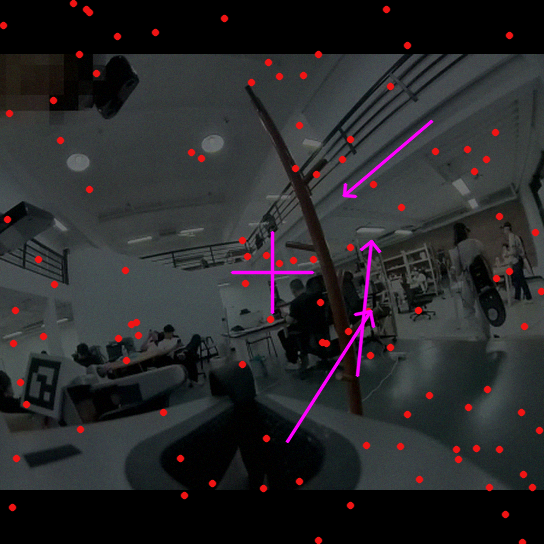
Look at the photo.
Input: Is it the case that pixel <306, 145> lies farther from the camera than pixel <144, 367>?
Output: yes
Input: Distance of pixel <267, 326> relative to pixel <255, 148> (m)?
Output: That's roughly 4.8 metres.
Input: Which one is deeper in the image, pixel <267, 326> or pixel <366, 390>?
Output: Pixel <267, 326>, it's more distant.
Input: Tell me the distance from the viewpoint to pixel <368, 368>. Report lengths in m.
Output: 2.0 metres from the camera.
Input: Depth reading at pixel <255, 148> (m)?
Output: Roughly 4.7 metres from the viewpoint.
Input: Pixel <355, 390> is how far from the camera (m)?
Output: Maybe 0.4 metres.
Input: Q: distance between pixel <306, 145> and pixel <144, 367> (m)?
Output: Roughly 5.5 metres in a straight line.
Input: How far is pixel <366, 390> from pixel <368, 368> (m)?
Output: Best guess: 0.5 metres.
